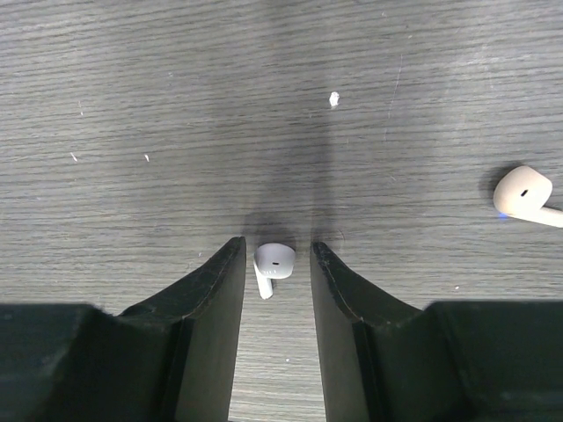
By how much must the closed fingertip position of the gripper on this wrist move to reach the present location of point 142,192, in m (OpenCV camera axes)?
(-0.059, -0.026, 0.001)

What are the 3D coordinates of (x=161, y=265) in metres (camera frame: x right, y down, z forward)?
(-0.059, 0.027, 0.167)

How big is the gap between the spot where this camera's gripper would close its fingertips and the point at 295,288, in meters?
0.023

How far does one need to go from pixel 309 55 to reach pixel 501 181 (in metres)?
0.081

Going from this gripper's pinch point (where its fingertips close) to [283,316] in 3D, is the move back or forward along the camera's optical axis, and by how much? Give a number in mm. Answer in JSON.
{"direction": "forward", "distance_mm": 20}

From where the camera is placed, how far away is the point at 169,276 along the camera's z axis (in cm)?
16.9

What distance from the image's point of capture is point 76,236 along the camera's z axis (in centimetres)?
16.8

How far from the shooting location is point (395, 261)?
0.146 m

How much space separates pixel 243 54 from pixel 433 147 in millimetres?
75

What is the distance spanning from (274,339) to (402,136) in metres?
0.117

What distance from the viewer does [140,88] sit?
131mm

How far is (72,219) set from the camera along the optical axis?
0.163m

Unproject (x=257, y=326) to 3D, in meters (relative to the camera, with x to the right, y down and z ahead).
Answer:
(-0.013, 0.059, 0.175)

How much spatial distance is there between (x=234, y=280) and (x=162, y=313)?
0.156 feet

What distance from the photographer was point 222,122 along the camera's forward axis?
0.433ft

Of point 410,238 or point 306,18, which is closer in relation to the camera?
point 306,18

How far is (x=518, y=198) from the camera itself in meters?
0.115

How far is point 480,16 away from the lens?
4.13 inches

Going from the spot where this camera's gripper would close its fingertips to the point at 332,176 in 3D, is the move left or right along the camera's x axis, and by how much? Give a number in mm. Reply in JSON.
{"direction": "right", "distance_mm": 22}

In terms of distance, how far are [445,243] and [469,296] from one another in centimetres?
2.9

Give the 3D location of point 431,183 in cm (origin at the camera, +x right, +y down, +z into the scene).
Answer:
(5.6, -1.0, 13.0)

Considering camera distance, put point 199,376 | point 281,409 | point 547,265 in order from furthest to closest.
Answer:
point 281,409, point 547,265, point 199,376

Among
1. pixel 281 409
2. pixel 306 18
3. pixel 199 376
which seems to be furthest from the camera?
pixel 281 409

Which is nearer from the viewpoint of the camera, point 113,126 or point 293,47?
point 293,47

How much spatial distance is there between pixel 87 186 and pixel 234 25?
0.096 metres

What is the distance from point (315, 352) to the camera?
0.579 ft
